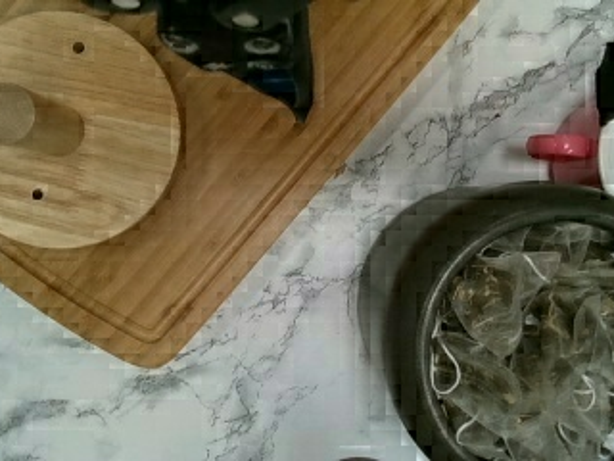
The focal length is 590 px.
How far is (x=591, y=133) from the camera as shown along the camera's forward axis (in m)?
0.338

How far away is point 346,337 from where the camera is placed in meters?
0.409

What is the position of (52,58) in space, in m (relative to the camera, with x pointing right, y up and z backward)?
(-0.150, 0.102, -0.360)

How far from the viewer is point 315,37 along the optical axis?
0.386 meters

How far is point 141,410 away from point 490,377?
24.9 centimetres

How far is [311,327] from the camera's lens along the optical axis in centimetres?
40.8

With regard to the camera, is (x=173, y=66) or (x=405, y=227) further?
(x=173, y=66)

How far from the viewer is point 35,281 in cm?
38.8

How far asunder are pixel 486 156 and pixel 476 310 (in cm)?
17.2

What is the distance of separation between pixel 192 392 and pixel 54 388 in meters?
0.091

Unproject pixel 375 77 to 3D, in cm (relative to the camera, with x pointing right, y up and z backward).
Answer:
(4.5, 10.1, -38.8)

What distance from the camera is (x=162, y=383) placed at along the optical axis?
0.408 metres

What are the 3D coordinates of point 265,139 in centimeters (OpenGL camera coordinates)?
(-2.7, 5.9, -38.6)

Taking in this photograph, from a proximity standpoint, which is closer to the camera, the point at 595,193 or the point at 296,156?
the point at 595,193

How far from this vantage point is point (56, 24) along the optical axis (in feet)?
1.179

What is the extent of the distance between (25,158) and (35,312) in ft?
0.353

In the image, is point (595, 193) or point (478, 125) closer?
point (595, 193)

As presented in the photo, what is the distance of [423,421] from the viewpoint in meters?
0.271

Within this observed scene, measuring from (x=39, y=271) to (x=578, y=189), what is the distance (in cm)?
32.2

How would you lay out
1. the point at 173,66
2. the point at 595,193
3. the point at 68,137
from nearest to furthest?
the point at 595,193 → the point at 68,137 → the point at 173,66

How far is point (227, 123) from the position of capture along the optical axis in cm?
38.5

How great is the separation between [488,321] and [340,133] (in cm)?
17.3

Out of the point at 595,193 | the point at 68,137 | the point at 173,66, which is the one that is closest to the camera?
the point at 595,193
